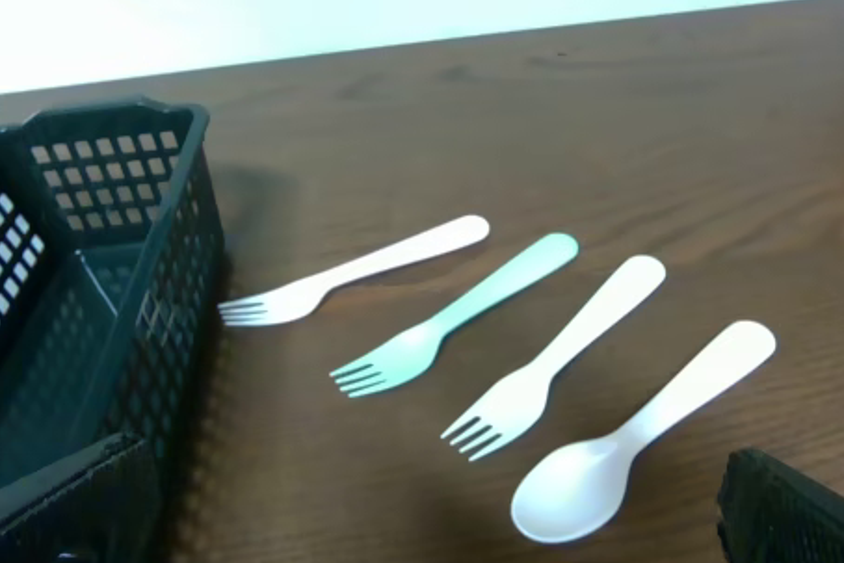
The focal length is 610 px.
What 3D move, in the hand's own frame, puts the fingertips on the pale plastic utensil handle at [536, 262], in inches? You'd move 2.2 inches right, 2.6 inches down and 9.4 inches forward.
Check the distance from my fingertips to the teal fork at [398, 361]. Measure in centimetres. 20.1 centimetres away.
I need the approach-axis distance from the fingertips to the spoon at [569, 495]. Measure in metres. About 0.107 metres.
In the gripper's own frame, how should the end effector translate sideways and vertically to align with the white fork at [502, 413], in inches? To line the gripper up with the white fork at [502, 413] in its own frame, it should move 1.2 inches right and 3.9 inches down.
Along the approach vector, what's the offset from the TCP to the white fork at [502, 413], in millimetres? 146 millimetres or so.
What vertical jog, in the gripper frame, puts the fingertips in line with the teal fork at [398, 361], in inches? For the arm to point straight at the teal fork at [398, 361], its up/down shift in the gripper frame is 3.6 inches down.
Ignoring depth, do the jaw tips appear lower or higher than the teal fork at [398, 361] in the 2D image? In the 2D image, the jaw tips appear lower than the teal fork at [398, 361].
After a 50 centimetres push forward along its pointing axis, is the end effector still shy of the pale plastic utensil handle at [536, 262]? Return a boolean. False
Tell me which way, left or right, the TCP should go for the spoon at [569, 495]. Right, no doubt.
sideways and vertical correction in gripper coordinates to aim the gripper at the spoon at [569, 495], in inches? In gripper coordinates, pointing the fingers straight at the spoon at [569, 495] calls for a shift of 2.1 inches right and 4.3 inches down.
